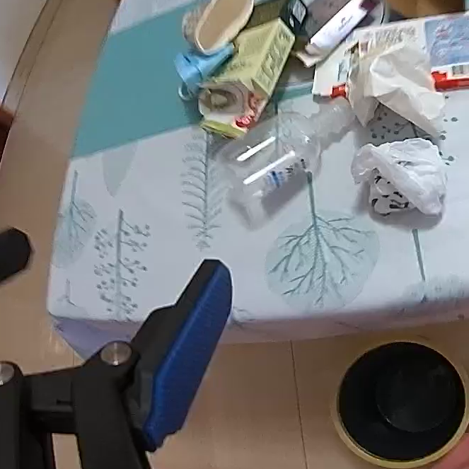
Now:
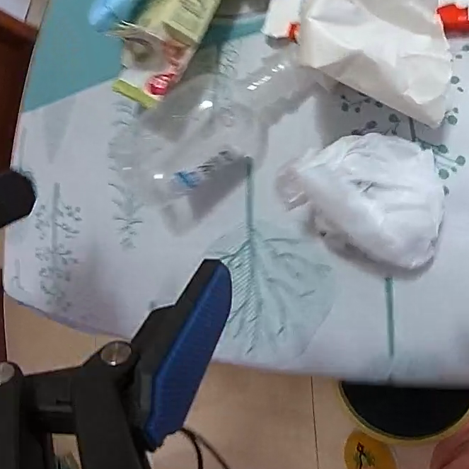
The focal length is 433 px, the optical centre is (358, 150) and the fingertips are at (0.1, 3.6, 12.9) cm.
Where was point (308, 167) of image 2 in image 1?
[374, 150]
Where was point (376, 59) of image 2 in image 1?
[407, 92]
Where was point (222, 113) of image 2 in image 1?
[297, 138]
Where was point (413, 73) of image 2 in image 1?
[425, 102]
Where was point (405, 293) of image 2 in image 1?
[427, 238]
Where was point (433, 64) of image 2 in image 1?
[434, 98]
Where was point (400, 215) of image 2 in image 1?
[425, 177]
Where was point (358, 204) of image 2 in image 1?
[402, 170]
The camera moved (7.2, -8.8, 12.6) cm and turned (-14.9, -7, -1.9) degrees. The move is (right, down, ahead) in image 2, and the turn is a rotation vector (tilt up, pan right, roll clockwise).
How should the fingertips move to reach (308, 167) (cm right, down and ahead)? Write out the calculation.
Same point in image 1: (374, 150)
Lens distortion: small
Without the rotation = (374, 150) rotated by (14.9, 7, 1.9) degrees = (431, 35)
Disparity in y = 35 - 167 = -132 px
Pixels from centre = 35 - 150 = -115 px
Depth = (focal length · move down - pixels from centre · move ahead) / disparity = (433 · (-8.8) - (-115) · 12.6) / (-132) = (-3810.4 - (-1449)) / (-132) = -2361.4 / (-132) = 17.9 cm
Right of the camera = (x - centre x) · depth / focal length = (308 - 358) · 17.9 / 433 = -2.1 cm
Down from the camera = (y - centre y) · depth / focal length = (167 - 150) · 17.9 / 433 = 0.7 cm
Offset = (right, down, depth) - fingertips = (-2.1, 0.7, 17.9) - (0.1, 3.6, 12.9) = (-2.2, -2.9, 5.0) cm
Would closing now pinch that exact spot? no
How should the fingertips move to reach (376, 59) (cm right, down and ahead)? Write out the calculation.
Same point in image 1: (407, 92)
Lens distortion: small
Without the rotation = (407, 92) rotated by (14.9, 7, 1.9) degrees = (472, -30)
Disparity in x = 472 - 376 = 96 px
Pixels from centre = 472 - 358 = 114 px
Depth = (focal length · move right - pixels from centre · move ahead) / disparity = (433 · 7.2 - 114 · 12.6) / 96 = (3117.6 - 1436.4) / 96 = 1681.2 / 96 = 17.5 cm
Right of the camera = (x - centre x) · depth / focal length = (376 - 358) · 17.5 / 433 = 0.7 cm
Down from the camera = (y - centre y) · depth / focal length = (59 - 150) · 17.5 / 433 = -3.7 cm
Offset = (right, down, depth) - fingertips = (0.7, -3.7, 17.5) - (0.1, 3.6, 12.9) = (0.6, -7.3, 4.6) cm
Would closing now pinch that exact spot? no
